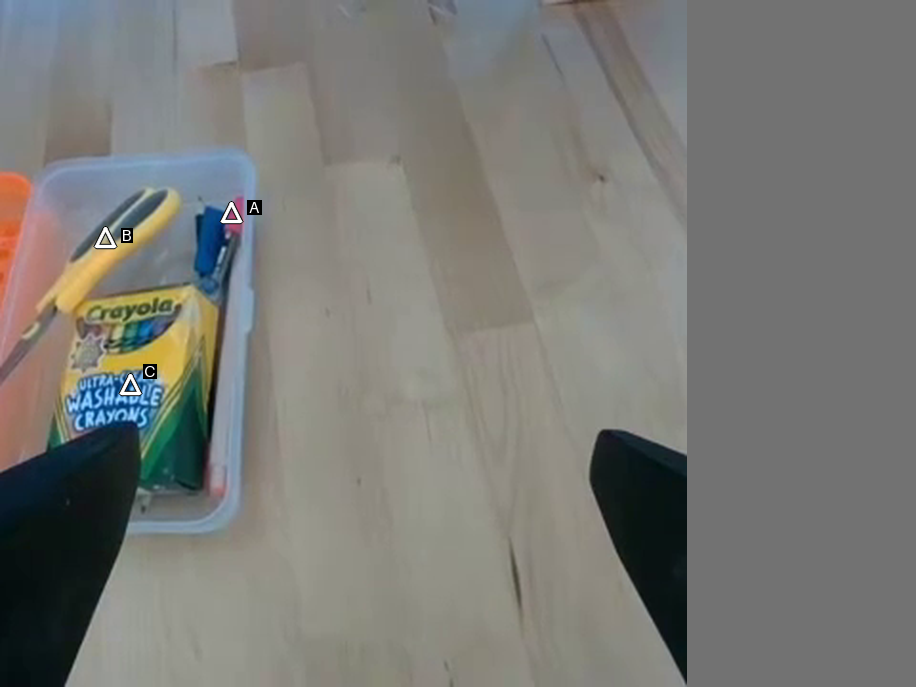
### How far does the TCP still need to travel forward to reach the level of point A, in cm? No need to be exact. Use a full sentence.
The along-axis distance from the fingertips to point A works out to 26 cm.

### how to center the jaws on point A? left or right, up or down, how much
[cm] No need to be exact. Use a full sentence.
To center point A on the tool axis, the gripper moves 6 cm left and 1 cm up.

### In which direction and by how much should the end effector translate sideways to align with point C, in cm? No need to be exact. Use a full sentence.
The horizontal offset in the image from the tool tip to point C is 10 cm left.

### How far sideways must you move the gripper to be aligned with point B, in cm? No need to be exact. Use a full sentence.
The off-center distance of point B from the gripper centerline is 13 cm left.

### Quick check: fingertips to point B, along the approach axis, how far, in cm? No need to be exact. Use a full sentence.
Along the gripper's pointing direction, point B lies ahead of the fingertips by 25 cm.

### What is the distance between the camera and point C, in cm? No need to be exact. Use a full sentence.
The camera's distance to point C comes out to 29 cm.

